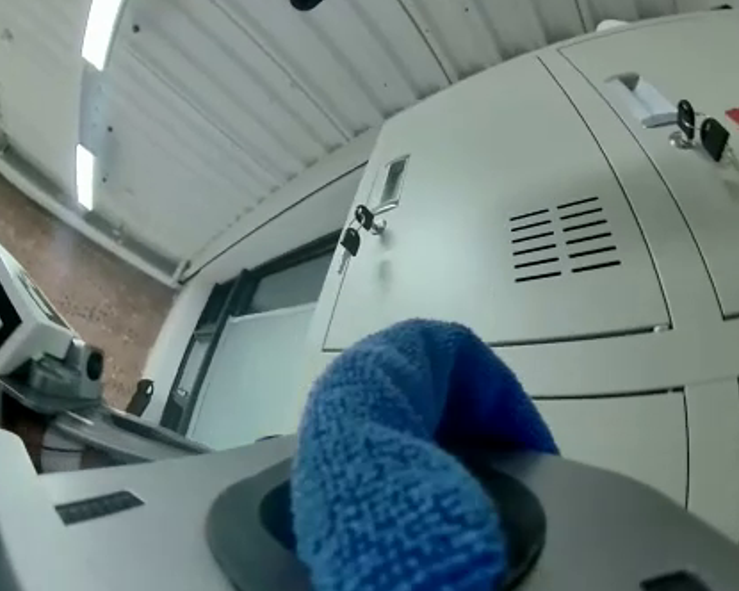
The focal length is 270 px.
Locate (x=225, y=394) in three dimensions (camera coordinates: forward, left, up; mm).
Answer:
(2153, 1262, -866)

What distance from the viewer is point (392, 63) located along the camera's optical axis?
1.200 metres

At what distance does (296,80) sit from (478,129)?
1711mm

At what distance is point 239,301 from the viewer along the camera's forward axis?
2.985 meters

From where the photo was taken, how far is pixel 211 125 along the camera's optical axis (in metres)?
1.757

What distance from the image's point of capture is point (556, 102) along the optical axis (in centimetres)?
21.2

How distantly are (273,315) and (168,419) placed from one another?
213.2 cm

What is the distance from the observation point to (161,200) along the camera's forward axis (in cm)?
268.6

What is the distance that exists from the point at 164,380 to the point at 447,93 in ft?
13.578

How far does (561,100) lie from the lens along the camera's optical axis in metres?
0.208

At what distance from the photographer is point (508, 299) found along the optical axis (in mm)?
162

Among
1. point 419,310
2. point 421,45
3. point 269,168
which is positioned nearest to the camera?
point 419,310

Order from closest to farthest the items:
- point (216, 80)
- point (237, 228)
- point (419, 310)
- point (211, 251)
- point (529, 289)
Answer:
point (529, 289)
point (419, 310)
point (216, 80)
point (237, 228)
point (211, 251)

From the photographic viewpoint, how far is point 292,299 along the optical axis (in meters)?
2.248

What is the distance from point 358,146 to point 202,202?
6.622ft

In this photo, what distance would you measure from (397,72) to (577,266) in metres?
1.661

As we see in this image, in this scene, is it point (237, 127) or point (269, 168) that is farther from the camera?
point (269, 168)

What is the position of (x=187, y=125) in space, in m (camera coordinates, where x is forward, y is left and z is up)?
(1.766, 1.520, 1.380)

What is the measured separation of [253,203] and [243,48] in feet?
4.898

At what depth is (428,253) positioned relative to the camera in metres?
0.229

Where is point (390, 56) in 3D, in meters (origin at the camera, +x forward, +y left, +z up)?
(1.168, -0.100, 1.313)

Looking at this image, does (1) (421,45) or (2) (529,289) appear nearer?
(2) (529,289)

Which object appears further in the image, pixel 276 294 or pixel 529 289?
pixel 276 294
